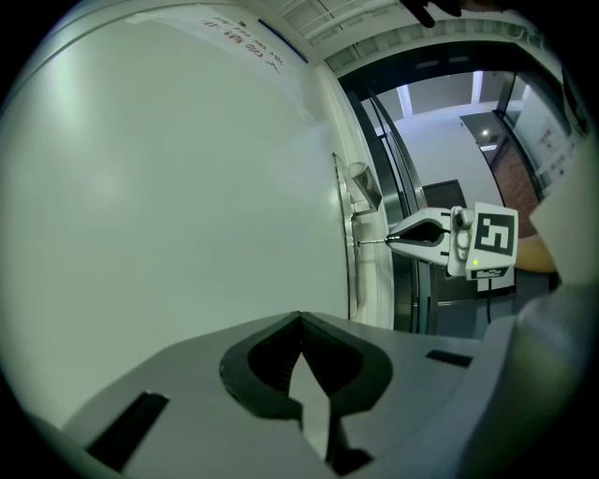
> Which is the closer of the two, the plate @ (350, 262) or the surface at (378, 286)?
Between the plate @ (350, 262) and the surface at (378, 286), the one that comes first in depth is the plate @ (350, 262).
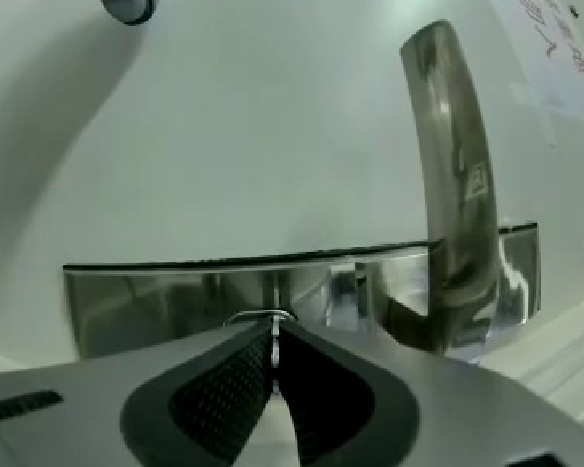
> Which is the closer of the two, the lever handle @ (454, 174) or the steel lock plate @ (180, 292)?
Between the lever handle @ (454, 174) and the steel lock plate @ (180, 292), the one that comes first in depth is the lever handle.
